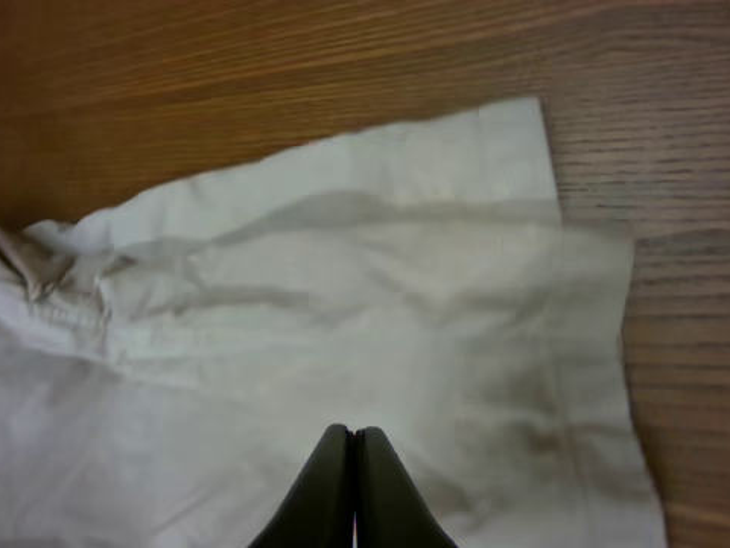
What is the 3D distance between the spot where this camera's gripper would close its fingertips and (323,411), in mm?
190

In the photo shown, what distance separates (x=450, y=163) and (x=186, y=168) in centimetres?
17.7

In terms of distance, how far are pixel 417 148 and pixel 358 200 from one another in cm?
4.3

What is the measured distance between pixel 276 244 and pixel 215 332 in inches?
2.59

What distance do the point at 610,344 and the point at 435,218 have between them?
0.335 ft

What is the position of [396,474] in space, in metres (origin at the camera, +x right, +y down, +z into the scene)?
(0.004, 0.029, 0.071)

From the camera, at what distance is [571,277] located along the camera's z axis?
234 mm

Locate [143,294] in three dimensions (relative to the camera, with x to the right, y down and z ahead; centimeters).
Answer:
(-14.2, 1.3, 31.2)

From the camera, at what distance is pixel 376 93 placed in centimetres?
27.3

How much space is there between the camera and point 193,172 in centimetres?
32.1

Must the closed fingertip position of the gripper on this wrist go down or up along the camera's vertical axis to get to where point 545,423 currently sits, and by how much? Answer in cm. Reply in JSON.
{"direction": "down", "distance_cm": 3.7}

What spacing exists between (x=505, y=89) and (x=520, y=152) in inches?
1.33

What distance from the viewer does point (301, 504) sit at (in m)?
0.063

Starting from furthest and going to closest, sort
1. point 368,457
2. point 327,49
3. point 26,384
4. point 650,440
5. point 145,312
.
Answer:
point 26,384 → point 145,312 → point 327,49 → point 650,440 → point 368,457

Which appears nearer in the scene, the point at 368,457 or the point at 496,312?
the point at 368,457

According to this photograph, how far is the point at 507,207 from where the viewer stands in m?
0.246

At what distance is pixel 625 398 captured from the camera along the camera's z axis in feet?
0.738

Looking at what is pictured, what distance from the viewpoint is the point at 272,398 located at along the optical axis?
29.1 cm

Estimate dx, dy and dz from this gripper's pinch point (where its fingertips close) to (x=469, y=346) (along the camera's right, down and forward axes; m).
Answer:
(0.055, 0.002, 0.156)

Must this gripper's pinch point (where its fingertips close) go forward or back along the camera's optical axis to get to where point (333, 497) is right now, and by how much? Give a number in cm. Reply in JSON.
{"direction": "back", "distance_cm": 2.9}

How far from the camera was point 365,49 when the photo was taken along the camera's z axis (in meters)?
0.276

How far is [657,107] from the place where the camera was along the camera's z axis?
22.2 centimetres

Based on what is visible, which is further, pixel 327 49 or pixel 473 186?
pixel 327 49

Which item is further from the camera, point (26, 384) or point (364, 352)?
point (26, 384)

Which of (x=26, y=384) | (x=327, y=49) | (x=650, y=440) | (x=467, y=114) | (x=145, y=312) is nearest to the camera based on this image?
(x=650, y=440)

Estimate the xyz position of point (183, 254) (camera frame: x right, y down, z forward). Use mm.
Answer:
(-117, -12, 314)

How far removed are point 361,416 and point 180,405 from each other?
0.123m
